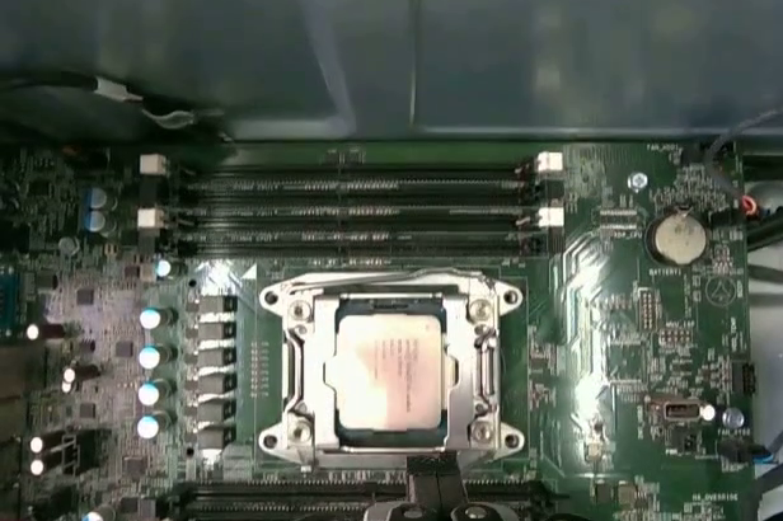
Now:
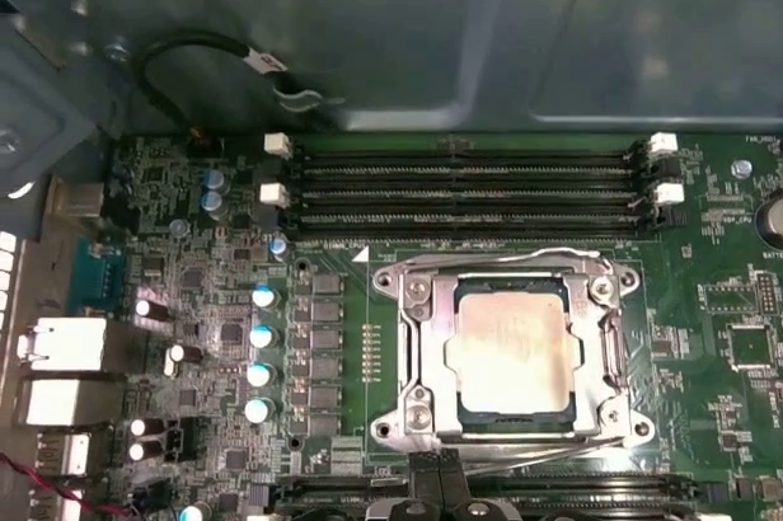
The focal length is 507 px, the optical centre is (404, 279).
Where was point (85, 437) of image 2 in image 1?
out of view
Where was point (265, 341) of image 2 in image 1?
[152, 361]
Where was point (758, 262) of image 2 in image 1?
[643, 279]
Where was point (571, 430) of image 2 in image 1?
[442, 444]
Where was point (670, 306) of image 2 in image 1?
[551, 323]
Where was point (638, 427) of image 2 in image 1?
[509, 439]
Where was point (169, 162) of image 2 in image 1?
[55, 174]
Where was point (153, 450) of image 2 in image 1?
[55, 462]
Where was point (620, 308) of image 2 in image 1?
[499, 328]
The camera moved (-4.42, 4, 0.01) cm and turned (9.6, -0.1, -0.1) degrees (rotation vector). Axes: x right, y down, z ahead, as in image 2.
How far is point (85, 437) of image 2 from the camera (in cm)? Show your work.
Same point in image 1: out of view, so can't triangulate
Estimated depth ≈ 16.7 cm
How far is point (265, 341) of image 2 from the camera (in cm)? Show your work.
Same point in image 1: (152, 361)
Lens distortion: small
With the camera's turn undone = (152, 361) rotated by (-9.6, 0.1, 0.1) degrees = (142, 451)
Parallax in x = 142 - 265 = -123 px
Pixels from centre = 142 - 404 = -262 px
Depth = (focal length × move right - pixels from centre × move ahead) / parallax = (507 × (-4.42) - (-262) × 0.01) / (-123) = (-2240.94 - (-2.62)) / (-123) = -2238.32 / (-123) = 18.2 cm
